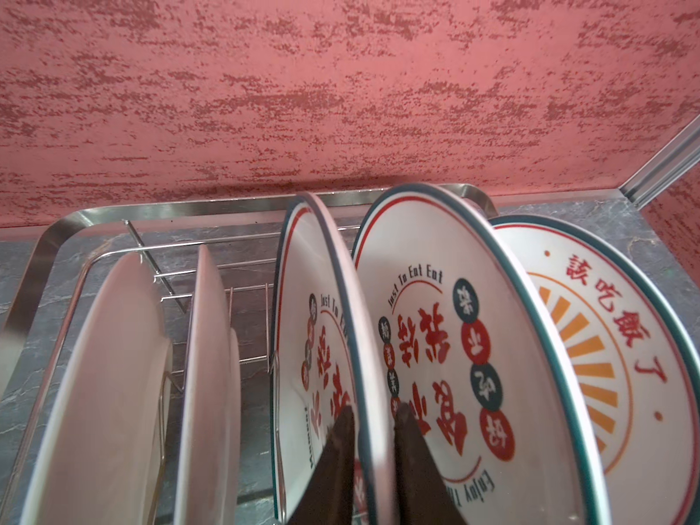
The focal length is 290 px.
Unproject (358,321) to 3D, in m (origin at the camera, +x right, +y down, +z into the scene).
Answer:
(0.002, 0.014, 0.074)

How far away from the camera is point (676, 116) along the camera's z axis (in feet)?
1.145

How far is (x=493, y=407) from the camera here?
0.373 feet

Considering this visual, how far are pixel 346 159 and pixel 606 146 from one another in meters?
0.357

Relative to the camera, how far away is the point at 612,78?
28.8 centimetres

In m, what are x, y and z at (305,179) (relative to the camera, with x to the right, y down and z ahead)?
(-0.050, -0.089, 0.339)

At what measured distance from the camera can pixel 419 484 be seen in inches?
2.53

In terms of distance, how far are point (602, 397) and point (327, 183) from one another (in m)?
0.301

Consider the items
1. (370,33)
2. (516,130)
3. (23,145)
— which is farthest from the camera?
(516,130)

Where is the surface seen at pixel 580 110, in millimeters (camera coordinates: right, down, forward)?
(265, -162, 315)

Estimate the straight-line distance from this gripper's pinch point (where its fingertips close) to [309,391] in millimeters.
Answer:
93

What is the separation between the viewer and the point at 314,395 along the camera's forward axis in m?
0.171

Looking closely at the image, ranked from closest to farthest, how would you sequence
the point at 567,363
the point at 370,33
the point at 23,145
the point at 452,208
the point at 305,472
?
the point at 567,363 < the point at 452,208 < the point at 305,472 < the point at 370,33 < the point at 23,145

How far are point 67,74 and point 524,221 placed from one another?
33.0 cm

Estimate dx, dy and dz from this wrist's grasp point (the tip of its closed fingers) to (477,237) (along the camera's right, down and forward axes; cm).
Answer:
(3.6, -5.7, 0.0)

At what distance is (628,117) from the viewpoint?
1.104 ft

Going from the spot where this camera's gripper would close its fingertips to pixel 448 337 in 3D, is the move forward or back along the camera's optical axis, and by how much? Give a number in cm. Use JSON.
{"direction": "forward", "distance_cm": 4.4}

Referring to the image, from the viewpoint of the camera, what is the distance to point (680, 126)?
36.6 centimetres

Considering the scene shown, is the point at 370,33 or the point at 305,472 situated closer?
the point at 305,472

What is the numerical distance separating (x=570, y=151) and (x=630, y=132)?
8.1cm

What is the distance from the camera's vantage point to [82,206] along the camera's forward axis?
333 millimetres

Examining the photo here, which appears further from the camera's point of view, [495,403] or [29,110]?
[29,110]

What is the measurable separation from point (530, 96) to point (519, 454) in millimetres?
321

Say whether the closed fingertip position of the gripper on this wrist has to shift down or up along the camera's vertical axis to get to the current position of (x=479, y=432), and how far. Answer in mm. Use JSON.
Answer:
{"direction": "down", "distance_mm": 18}

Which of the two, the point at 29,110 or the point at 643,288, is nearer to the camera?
the point at 643,288

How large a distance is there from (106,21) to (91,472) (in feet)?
0.814

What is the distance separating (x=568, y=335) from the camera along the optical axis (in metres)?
0.152
